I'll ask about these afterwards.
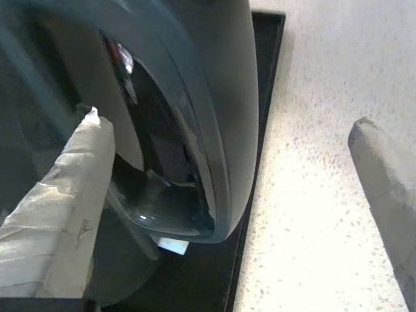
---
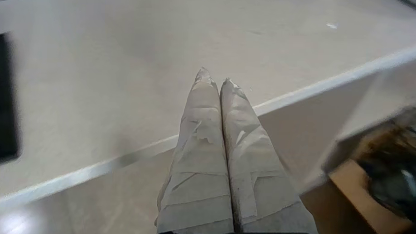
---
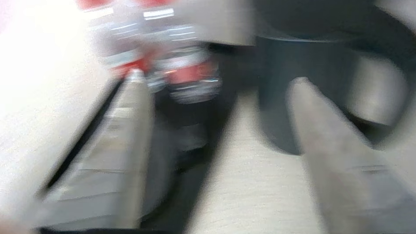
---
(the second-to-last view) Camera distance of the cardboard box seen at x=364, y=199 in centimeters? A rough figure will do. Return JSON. {"estimate_cm": 129}
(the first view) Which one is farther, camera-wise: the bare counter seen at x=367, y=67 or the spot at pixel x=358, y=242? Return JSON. {"estimate": "bare counter seen at x=367, y=67"}
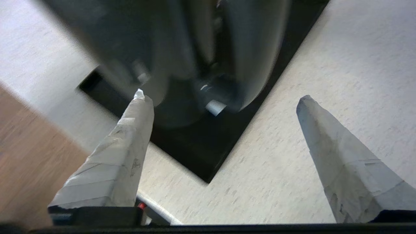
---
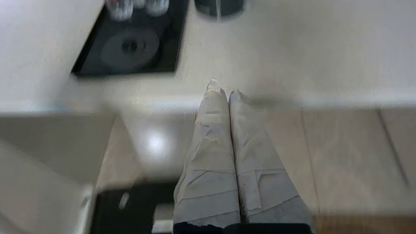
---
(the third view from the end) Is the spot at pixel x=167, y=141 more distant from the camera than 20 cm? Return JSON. {"estimate": true}
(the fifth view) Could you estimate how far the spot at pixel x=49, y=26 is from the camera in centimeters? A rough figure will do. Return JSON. {"estimate_cm": 70}
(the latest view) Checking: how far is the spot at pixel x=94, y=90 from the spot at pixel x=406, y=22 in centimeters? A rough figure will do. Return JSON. {"estimate_cm": 70}
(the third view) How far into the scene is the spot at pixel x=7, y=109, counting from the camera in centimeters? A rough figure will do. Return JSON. {"estimate_cm": 57}
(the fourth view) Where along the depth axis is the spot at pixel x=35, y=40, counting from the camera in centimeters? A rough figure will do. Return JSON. {"estimate_cm": 37}
